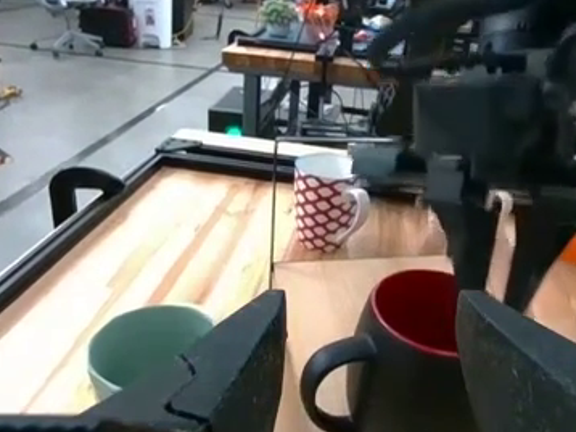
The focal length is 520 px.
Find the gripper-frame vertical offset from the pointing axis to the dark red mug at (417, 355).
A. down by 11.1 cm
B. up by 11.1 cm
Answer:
A
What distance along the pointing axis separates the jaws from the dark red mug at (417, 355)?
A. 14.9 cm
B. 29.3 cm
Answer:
A
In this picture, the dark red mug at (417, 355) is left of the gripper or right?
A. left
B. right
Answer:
B
